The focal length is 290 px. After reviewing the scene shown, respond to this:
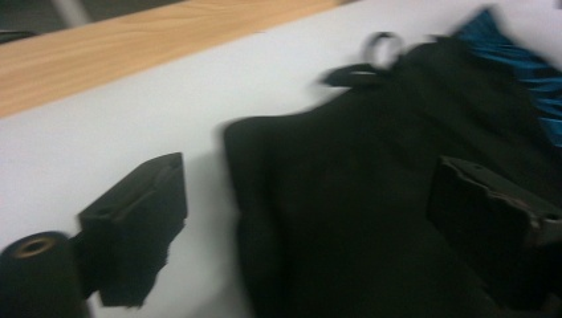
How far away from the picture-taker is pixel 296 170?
16.1 cm

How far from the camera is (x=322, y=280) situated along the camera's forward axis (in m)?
0.136

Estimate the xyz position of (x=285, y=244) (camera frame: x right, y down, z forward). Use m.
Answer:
(0.002, 0.042, 0.142)

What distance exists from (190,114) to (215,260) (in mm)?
94

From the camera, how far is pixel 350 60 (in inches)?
9.38

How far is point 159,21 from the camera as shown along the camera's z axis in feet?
0.862

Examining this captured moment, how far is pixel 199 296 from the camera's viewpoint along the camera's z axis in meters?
0.129

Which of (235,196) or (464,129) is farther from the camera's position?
(464,129)

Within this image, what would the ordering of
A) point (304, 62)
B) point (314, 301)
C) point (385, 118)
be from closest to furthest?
1. point (314, 301)
2. point (385, 118)
3. point (304, 62)

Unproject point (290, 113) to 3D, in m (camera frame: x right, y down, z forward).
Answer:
(0.007, -0.031, 0.197)

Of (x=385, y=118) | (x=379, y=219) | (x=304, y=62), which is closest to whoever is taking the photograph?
(x=379, y=219)

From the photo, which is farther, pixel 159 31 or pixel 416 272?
pixel 159 31

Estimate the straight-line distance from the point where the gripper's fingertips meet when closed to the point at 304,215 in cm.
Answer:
4.2

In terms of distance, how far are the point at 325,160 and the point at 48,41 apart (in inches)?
9.48

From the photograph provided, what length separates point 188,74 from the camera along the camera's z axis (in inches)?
8.00

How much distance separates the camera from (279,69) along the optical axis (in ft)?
0.720

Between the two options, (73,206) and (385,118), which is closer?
(73,206)

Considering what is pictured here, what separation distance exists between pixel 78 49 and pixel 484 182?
11.09 inches

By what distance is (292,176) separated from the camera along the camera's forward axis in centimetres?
15.8

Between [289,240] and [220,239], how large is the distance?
3.4 centimetres

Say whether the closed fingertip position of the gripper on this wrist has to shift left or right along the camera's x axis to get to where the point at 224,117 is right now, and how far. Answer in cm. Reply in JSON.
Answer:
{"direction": "left", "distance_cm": 4.6}

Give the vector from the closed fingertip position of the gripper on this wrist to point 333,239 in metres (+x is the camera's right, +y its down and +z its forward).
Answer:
(0.017, 0.033, 0.032)

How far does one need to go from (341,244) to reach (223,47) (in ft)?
0.560

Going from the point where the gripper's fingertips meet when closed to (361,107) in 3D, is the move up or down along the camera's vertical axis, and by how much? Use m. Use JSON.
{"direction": "up", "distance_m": 0.042}

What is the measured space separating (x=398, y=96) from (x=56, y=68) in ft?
0.840

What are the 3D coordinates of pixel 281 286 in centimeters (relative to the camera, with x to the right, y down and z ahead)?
(0.0, 5.9, 13.3)

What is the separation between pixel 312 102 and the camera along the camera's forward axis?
20.5 cm
